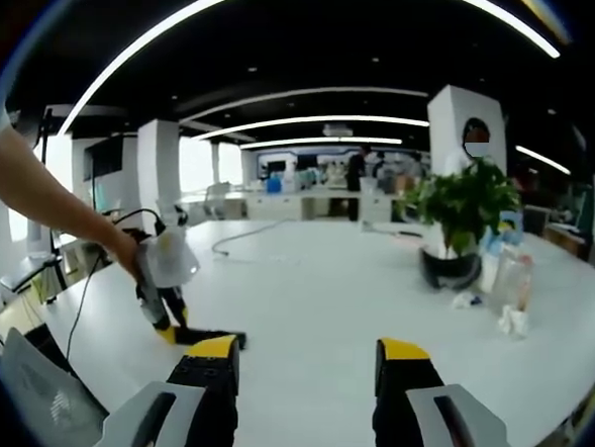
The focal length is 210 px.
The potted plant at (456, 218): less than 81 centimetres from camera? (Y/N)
Y
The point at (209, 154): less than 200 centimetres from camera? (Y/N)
N
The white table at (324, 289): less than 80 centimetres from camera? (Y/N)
Y
